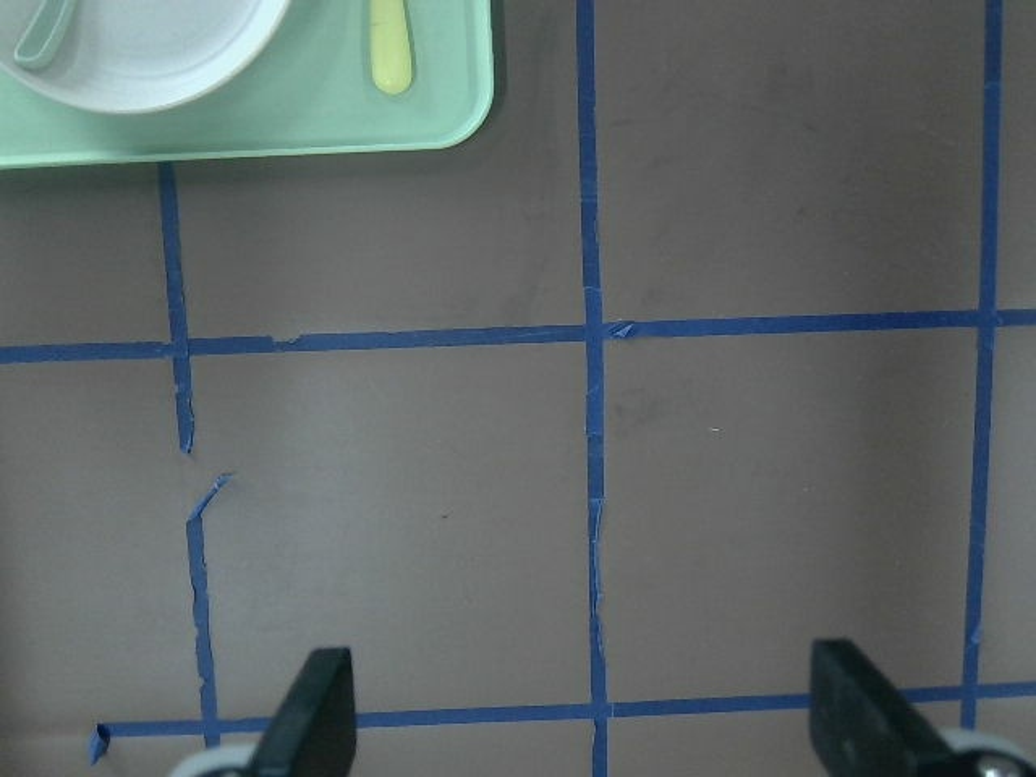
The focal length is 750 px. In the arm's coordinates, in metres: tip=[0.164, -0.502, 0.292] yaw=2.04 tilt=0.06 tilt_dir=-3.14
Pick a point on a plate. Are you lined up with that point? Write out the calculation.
Plate: at (131, 55)
Where the gripper would land: (532, 460)
Error right in the image ~ -0.221 m
Error up in the image ~ 0.237 m
Image right, in the arm's axes = (cos(yaw), sin(yaw)) = (cos(2.04), sin(2.04)) = (-0.452, 0.892)
Image up, in the arm's axes = (-sin(yaw), cos(yaw)) = (-0.892, -0.452)
Move = error right * image right + error up * image up = -0.221 * (-0.452, 0.892) + 0.237 * (-0.892, -0.452) = (-0.112, -0.304) m
New position = tip + move = (0.164, -0.502) + (-0.112, -0.304) = (0.052, -0.806) m
Distance to move = sqrt((-0.112)**2 + (-0.304)**2) = 0.324 m
Lined up (within 0.02 m)? 0.324 >= 0.02, so no
